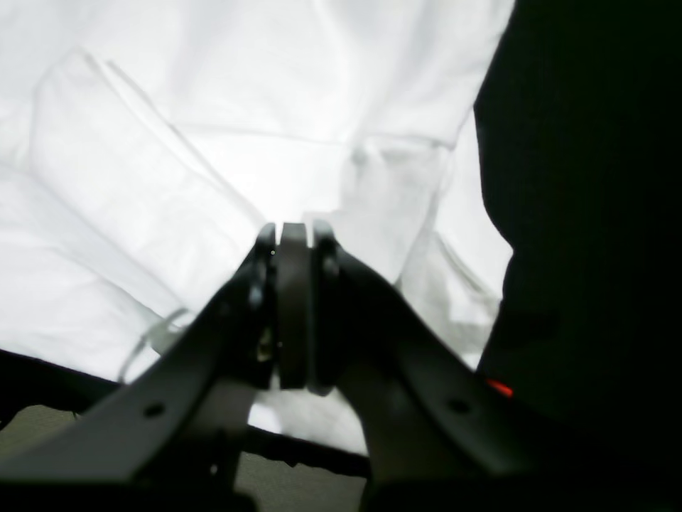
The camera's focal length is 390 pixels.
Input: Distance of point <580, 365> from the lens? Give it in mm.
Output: Roughly 220mm.
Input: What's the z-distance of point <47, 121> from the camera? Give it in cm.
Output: Roughly 16.7cm.
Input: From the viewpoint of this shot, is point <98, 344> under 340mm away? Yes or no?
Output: Yes.
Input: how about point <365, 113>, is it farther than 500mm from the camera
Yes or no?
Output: No.
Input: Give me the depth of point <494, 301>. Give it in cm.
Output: Roughly 20.9cm.
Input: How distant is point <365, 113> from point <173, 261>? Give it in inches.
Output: Roughly 4.5in.
